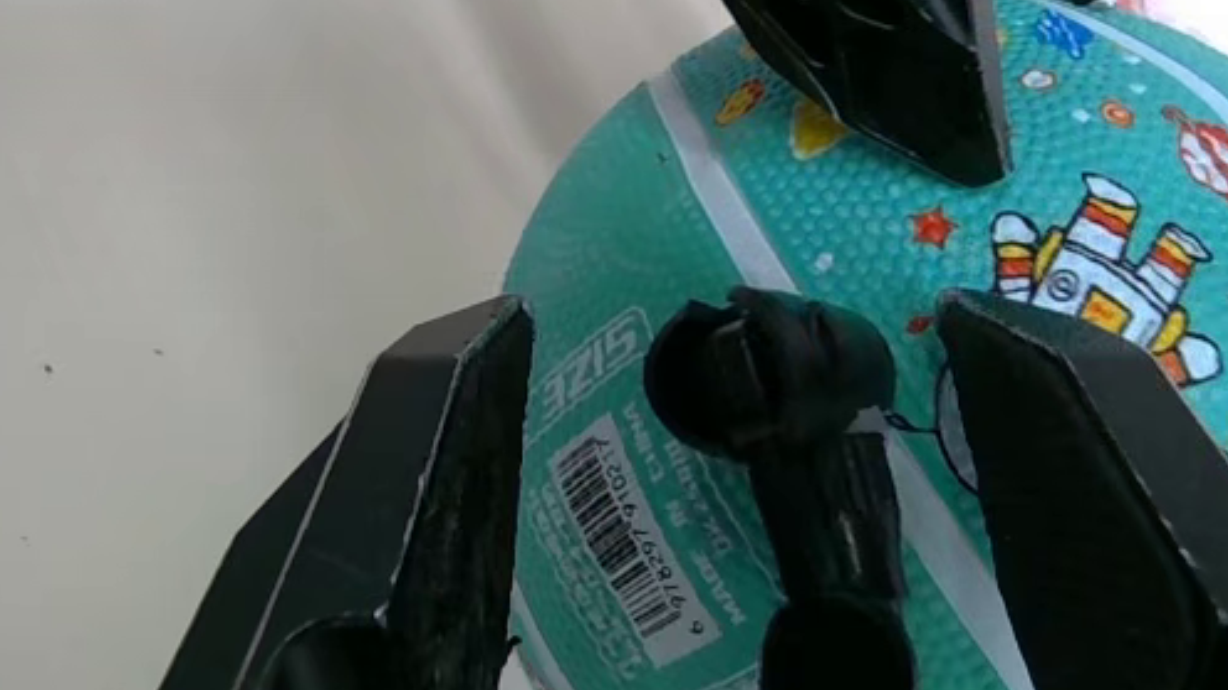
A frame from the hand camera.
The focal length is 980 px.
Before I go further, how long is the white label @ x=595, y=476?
I'd put the white label @ x=595, y=476 at 28 millimetres.
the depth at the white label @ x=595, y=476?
Depth: 116 millimetres.
